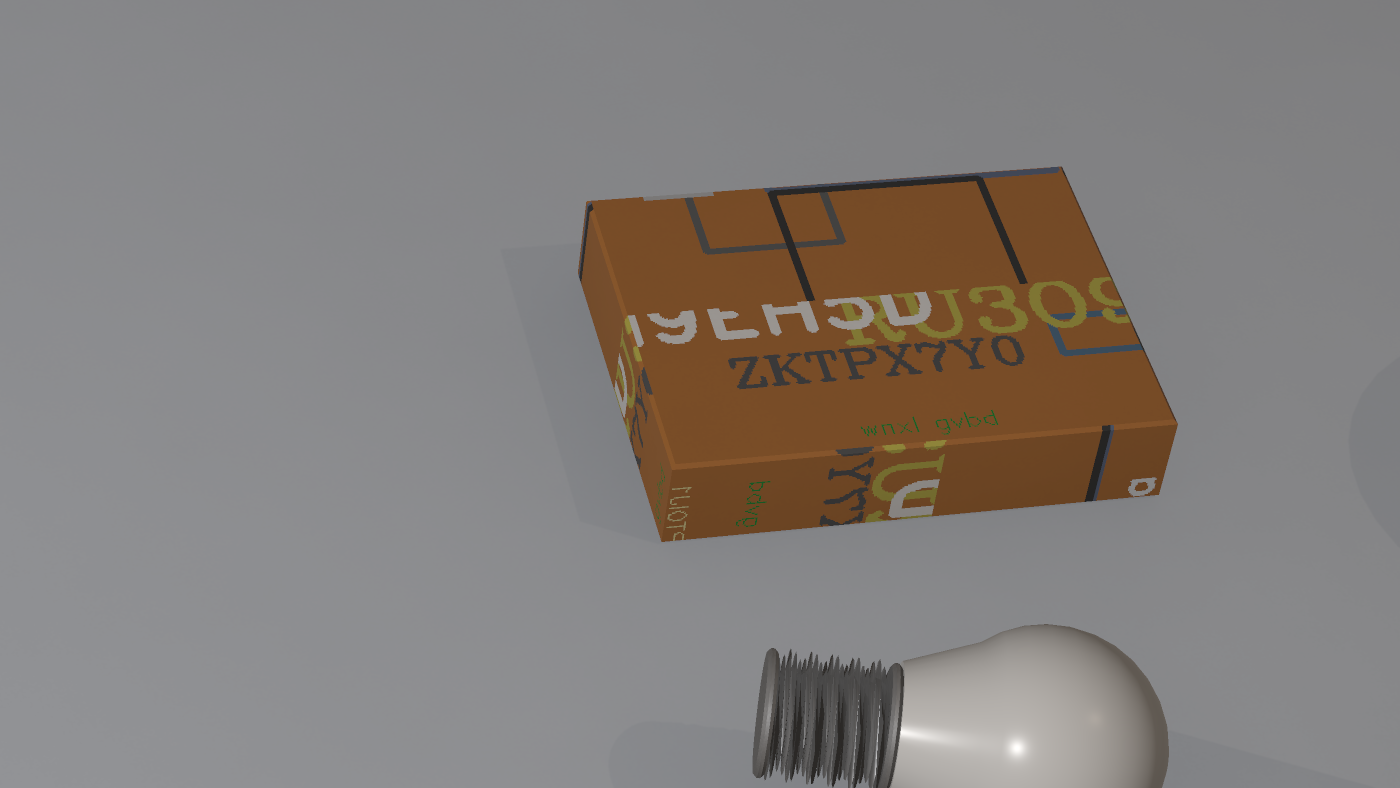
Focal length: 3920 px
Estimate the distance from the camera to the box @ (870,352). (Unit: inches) approx. 32.6 in
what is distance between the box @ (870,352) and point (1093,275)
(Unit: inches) approx. 2.3 in
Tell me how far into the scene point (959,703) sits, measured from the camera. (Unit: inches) approx. 29.0 in
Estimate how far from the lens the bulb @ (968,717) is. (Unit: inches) approx. 28.9 in
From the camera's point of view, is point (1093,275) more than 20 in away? yes
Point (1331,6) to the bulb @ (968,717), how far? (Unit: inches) approx. 11.9 in
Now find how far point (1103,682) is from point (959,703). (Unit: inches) approx. 1.1 in
